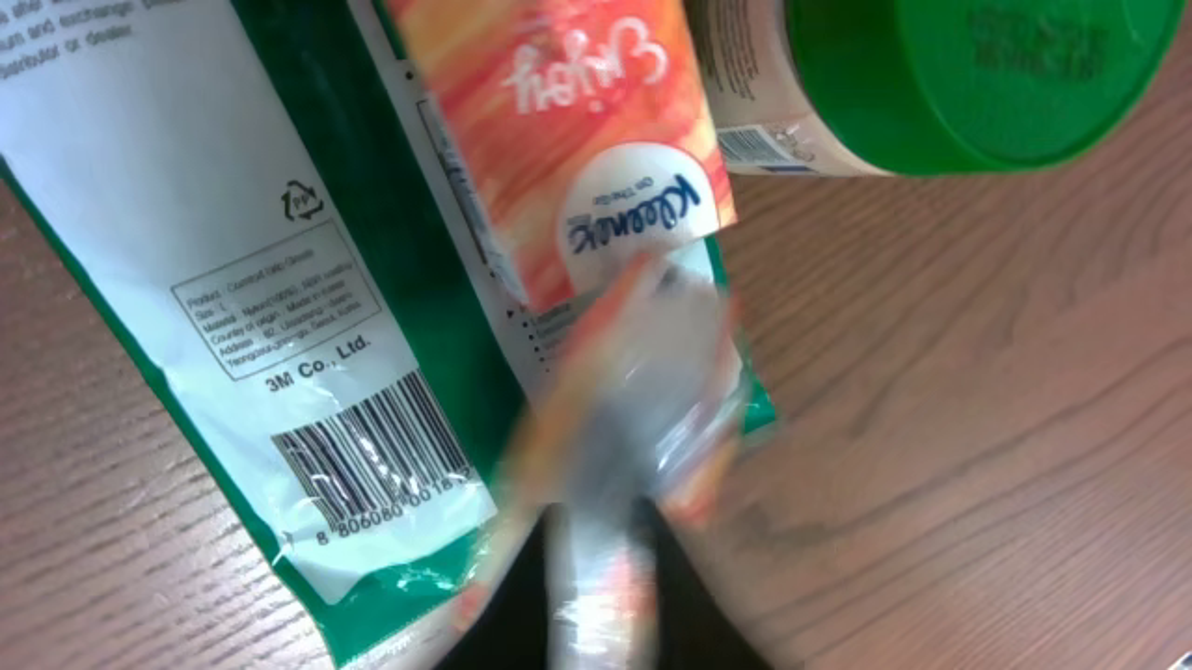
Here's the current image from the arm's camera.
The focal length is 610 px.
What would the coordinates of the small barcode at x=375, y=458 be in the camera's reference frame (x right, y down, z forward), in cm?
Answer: (-5.1, 3.0, 14.2)
